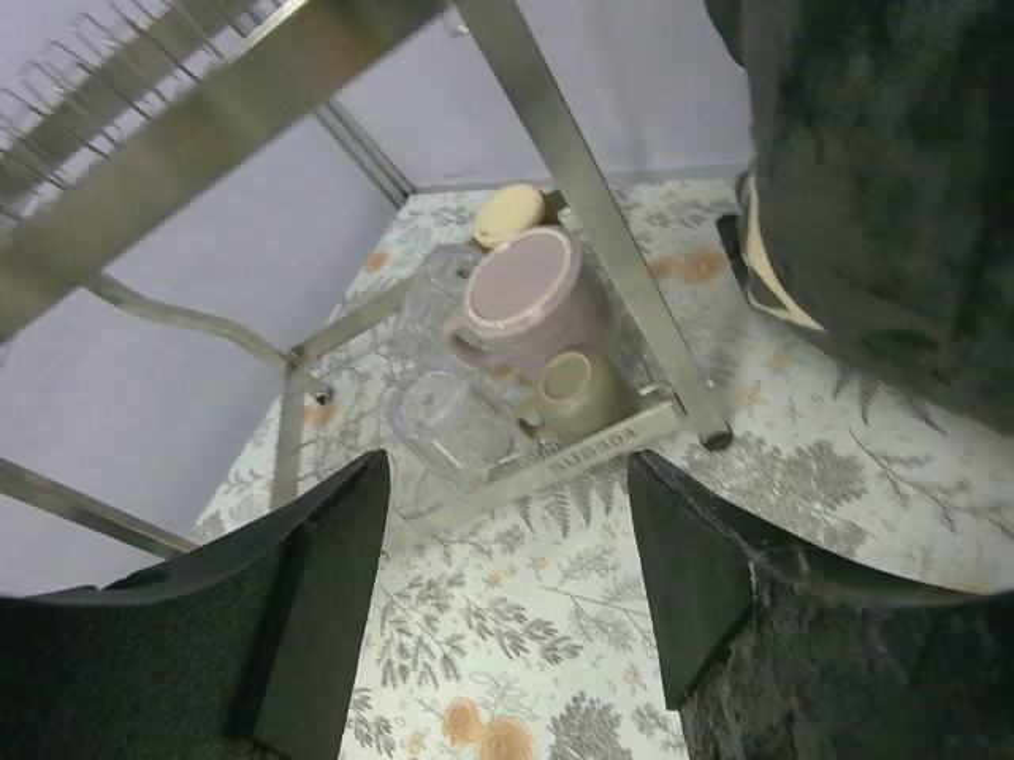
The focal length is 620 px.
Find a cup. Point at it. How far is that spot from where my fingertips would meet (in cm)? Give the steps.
Where the fingertips would meet: pixel (509, 464), depth ≈ 14.9 cm
Cup: pixel (582, 396), depth ≈ 40.2 cm
Ahead = object depth - fingertip depth = 40.2 - 14.9 = 25.3 cm
Right of the fingertips ≈ 4.6 cm
Down from the fingertips ≈ -1.3 cm
Total distance = √(ahead² + right² + down²) = √(25.3² + 4.6² + (-1.3)²) = 25.7 cm
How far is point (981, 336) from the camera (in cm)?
24.9
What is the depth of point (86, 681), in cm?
5.0
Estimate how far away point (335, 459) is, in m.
0.662
